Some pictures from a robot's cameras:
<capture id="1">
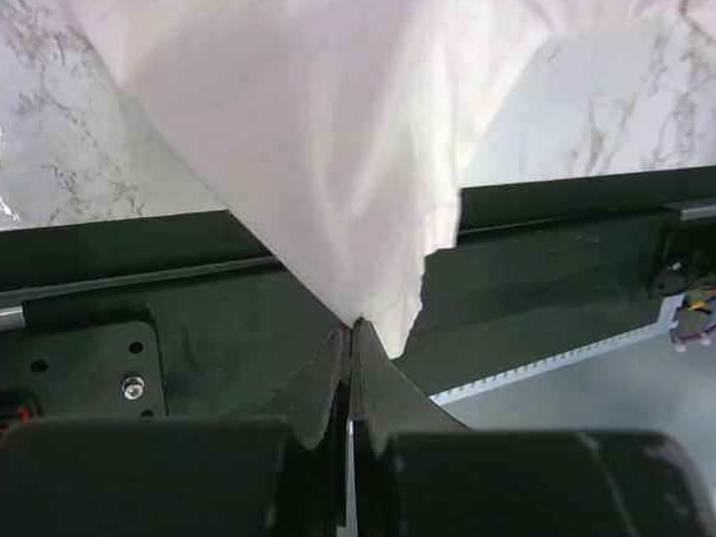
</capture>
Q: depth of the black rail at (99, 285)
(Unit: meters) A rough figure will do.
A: 0.23
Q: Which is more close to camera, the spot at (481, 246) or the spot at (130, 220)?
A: spot at (130, 220)
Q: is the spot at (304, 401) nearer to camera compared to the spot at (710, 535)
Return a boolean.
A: false
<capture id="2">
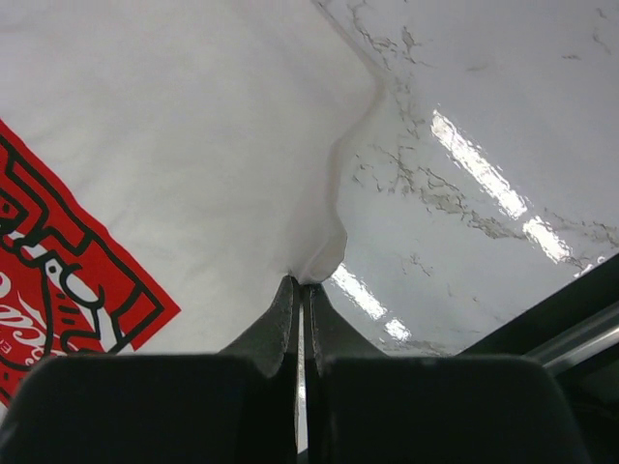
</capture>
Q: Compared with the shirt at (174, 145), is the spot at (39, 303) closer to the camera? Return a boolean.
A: false
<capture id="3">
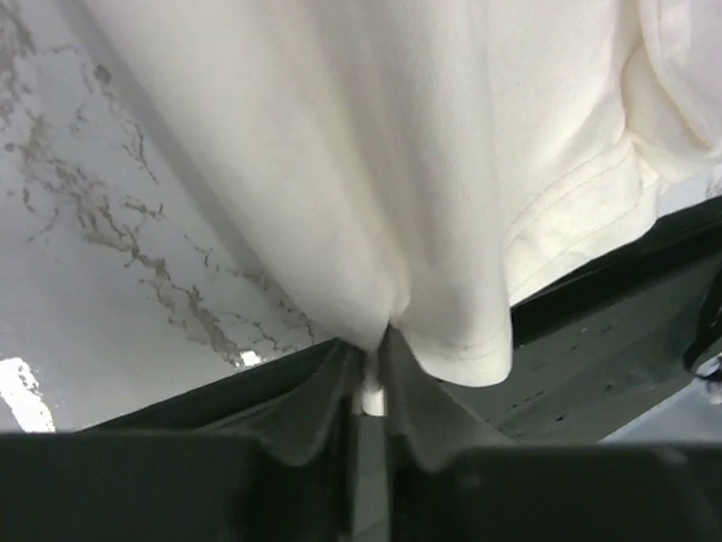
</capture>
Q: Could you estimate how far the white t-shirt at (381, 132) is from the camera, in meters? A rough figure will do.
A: 0.11
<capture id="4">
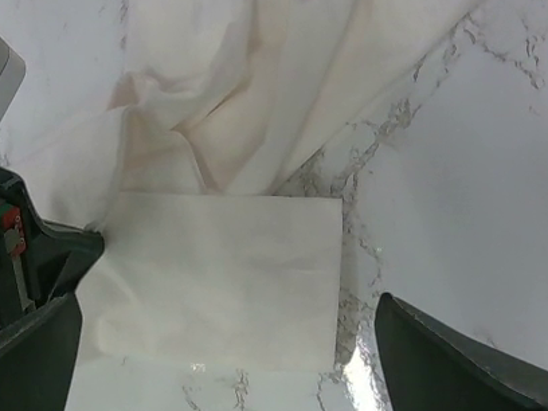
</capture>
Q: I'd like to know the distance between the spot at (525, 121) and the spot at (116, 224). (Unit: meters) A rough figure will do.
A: 0.21
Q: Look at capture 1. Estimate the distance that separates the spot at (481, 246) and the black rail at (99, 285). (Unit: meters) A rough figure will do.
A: 0.23
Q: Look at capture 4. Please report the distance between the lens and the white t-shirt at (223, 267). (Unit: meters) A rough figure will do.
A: 0.29
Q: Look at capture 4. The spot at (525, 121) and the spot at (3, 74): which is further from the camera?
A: spot at (525, 121)
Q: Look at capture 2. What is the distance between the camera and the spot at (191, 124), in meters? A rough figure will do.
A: 0.25
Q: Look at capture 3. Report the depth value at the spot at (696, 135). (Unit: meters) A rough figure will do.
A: 0.15
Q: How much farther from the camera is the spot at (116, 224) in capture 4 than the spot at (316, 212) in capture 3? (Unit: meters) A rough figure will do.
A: 0.18
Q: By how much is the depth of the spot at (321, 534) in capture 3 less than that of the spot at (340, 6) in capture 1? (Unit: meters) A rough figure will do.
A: 0.15
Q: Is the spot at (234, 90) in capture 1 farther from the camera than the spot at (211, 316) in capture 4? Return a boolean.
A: false
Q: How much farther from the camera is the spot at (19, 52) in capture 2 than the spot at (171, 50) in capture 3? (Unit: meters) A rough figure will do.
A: 0.18
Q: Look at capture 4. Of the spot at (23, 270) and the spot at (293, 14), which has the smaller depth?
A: spot at (23, 270)
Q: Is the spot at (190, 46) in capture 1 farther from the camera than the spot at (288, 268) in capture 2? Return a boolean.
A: false
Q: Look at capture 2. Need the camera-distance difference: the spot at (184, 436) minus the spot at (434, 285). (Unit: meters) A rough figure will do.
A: -0.22
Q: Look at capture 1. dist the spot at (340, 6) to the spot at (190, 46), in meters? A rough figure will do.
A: 0.07
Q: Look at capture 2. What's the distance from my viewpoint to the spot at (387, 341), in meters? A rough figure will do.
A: 0.27
